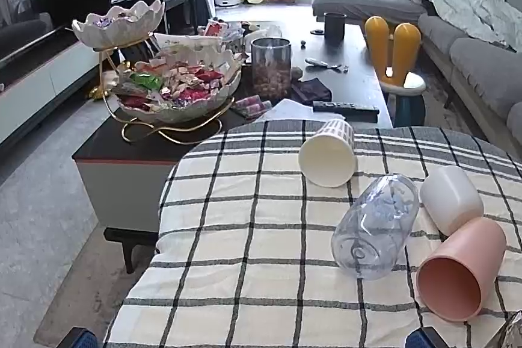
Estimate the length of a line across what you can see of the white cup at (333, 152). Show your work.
Actual size ≈ 6.9 cm
Endpoints: (299, 156), (353, 151)
Apparent size = √((353 - 299)² + (156 - 151)²) = 54 px
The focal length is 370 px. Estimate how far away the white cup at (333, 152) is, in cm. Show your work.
Depth = focal length × actual size / apparent size = 370 × 6.9 / 54 = 47.3 cm
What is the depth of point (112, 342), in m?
0.321
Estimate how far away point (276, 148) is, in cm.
54.4
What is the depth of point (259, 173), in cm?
49.9
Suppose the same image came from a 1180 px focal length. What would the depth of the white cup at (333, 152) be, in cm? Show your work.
Depth = focal length × actual size / apparent size = 1180 × 6.9 / 54 = 150.8 cm
